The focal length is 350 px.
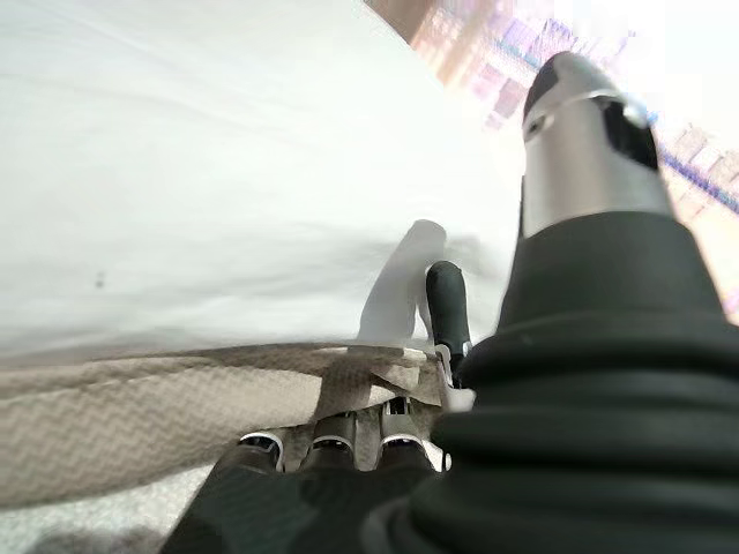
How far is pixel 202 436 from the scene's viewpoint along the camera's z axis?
0.300 feet

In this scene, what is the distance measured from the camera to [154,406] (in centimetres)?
8.8

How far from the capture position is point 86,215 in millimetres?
113

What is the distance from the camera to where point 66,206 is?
11.2cm

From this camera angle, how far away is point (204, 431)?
9.2 cm
